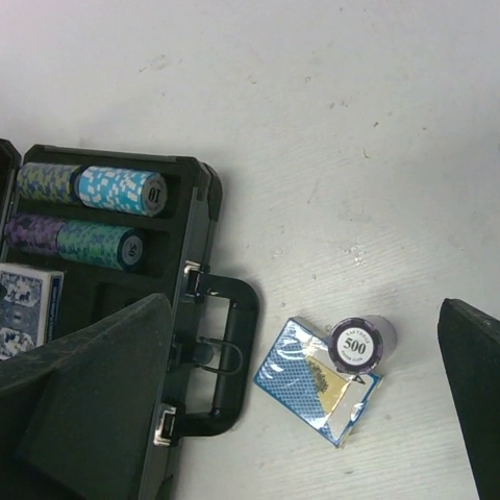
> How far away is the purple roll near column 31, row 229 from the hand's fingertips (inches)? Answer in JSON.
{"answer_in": 15}
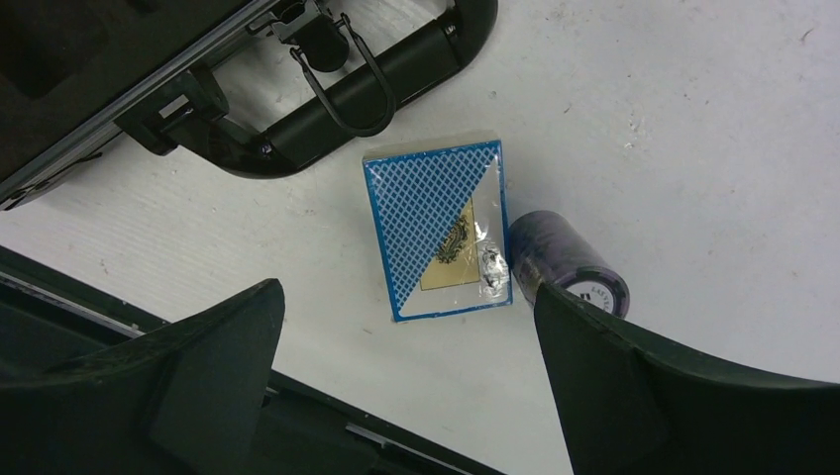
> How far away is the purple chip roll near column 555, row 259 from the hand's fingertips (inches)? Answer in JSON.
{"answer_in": 3}
